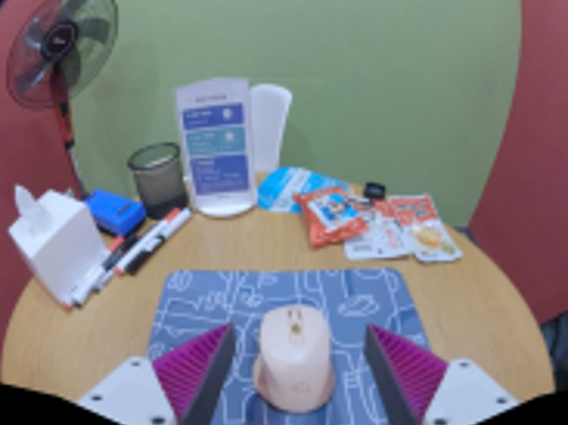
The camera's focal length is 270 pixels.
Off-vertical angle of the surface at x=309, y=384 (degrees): 51
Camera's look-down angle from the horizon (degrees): 38
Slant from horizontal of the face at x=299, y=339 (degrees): 19
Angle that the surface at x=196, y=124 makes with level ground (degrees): 81
